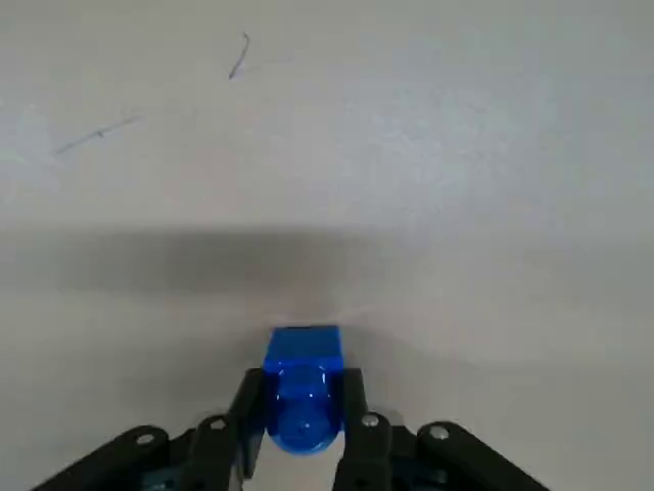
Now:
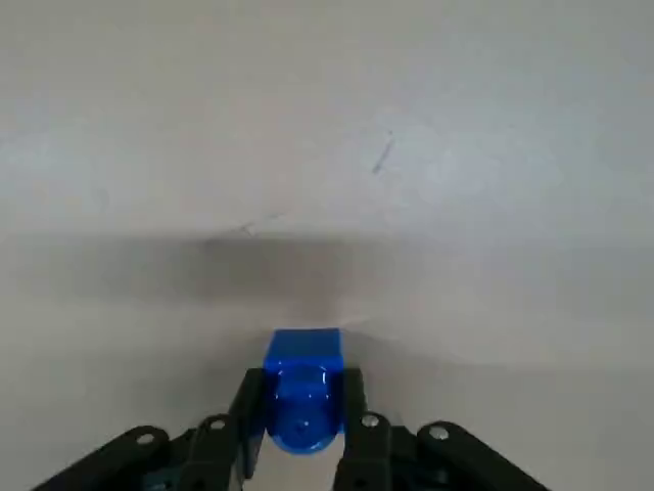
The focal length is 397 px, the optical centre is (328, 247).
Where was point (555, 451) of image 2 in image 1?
[411, 360]
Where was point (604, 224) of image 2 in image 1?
[457, 132]
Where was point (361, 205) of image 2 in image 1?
[215, 108]
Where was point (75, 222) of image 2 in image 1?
out of view
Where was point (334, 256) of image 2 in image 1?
[189, 161]
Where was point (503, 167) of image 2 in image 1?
[357, 71]
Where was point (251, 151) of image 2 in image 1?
[102, 50]
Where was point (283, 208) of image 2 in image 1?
[136, 110]
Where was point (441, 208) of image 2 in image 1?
[296, 112]
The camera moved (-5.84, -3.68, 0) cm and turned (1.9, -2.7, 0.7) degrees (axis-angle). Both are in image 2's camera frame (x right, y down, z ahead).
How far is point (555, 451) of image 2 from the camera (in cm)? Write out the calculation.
Match in image 1: (411, 360)
Lens distortion: small
With the camera's turn undone = (411, 360) rotated by (-1.9, 2.7, -0.7) degrees = (433, 375)
Disparity in x = 433 - 555 = -122 px
Pixels from centre = 433 - 328 = 105 px
Depth = (focal length × move right - pixels from centre × move ahead) / disparity = (397 × (-5.84) - 105 × 0) / (-122) = (-2318.48 - 0) / (-122) = -2318.48 / (-122) = 19.0 cm
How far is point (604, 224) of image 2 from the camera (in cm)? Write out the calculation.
Match in image 1: (457, 132)
Lens distortion: small
With the camera's turn undone = (457, 132) rotated by (-1.9, 2.7, -0.7) degrees = (475, 143)
Disparity in x = 475 - 604 = -129 px
Pixels from centre = 475 - 328 = 147 px
Depth = (focal length × move right - pixels from centre × move ahead) / disparity = (397 × (-5.84) - 147 × 0) / (-129) = (-2318.48 - 0) / (-129) = -2318.48 / (-129) = 18.0 cm
